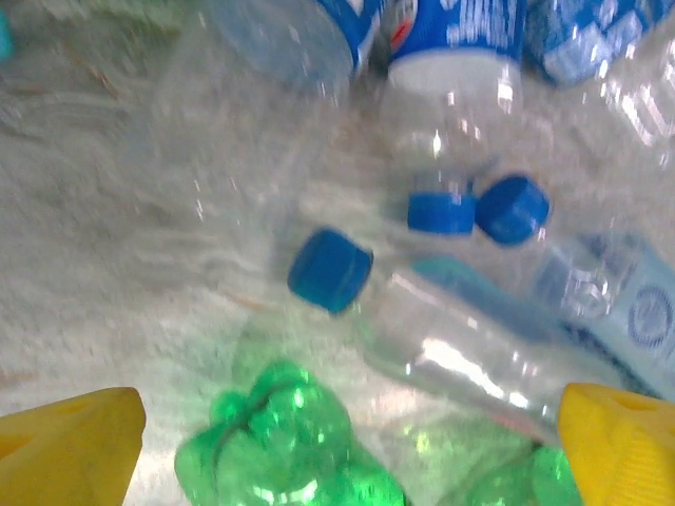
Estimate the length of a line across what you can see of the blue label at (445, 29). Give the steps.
Physical span ≈ 5.2 cm
Edge pixels: (394, 29), (523, 31)
Apparent span = √((523 − 394)² + (31 − 29)²) = 129 px
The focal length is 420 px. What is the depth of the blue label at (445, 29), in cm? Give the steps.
Distance from the camera = focal length × physical span / apparent span = 420 × 5.2 / 129 = 16.9 cm
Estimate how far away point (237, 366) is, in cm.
18.0
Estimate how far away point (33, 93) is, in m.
0.155
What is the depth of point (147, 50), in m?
0.168
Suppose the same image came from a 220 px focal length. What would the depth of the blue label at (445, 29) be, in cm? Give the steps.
Distance from the camera = focal length × physical span / apparent span = 220 × 5.2 / 129 = 8.9 cm
